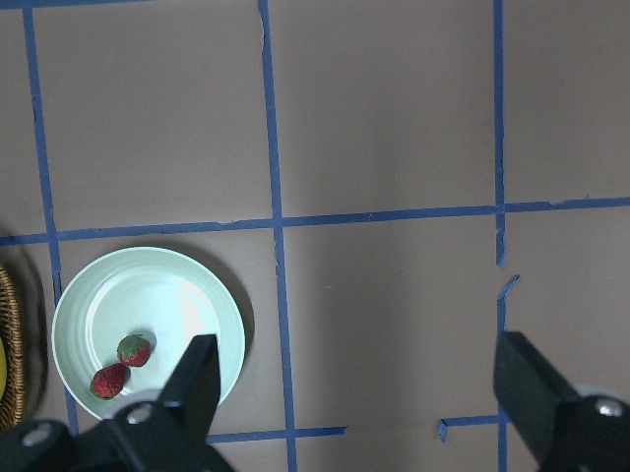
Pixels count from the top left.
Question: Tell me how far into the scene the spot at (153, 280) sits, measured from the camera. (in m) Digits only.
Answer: 0.479

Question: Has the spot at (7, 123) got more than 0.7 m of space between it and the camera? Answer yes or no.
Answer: no

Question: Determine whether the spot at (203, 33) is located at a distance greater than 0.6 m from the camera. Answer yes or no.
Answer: no

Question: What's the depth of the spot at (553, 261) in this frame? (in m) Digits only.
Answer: 0.493

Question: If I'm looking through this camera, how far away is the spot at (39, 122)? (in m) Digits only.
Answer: 0.463

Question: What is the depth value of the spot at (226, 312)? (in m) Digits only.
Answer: 0.479

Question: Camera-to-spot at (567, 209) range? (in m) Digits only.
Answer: 0.487

